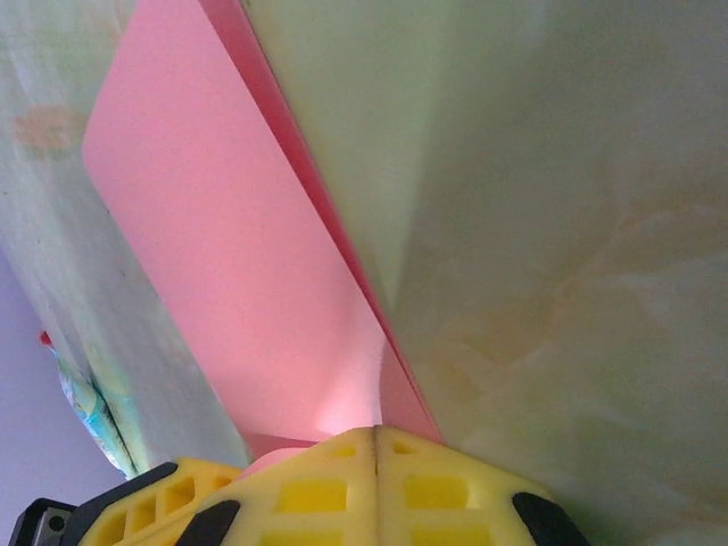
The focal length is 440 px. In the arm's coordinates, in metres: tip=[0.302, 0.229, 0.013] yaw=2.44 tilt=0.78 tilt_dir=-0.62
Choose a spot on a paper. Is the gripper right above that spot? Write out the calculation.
Paper: pixel (240, 262)
Where the gripper would land: (383, 440)
Error right in the image: about -0.045 m
Error up in the image: about 0.029 m
Image right, in the arm's axes = (cos(yaw), sin(yaw)) = (cos(2.44), sin(2.44)) = (-0.764, 0.645)
Image up, in the arm's axes = (-sin(yaw), cos(yaw)) = (-0.645, -0.764)
Move = error right * image right + error up * image up = -0.045 * (-0.764, 0.645) + 0.029 * (-0.645, -0.764) = (0.016, -0.051) m
New position = tip + move = (0.302, 0.229) + (0.016, -0.051) = (0.318, 0.178) m
Length of the move = sqrt(0.016^2 + (-0.051)^2) = 0.053 m
Lined up (within 0.02 m)? 0.053 >= 0.02, so no
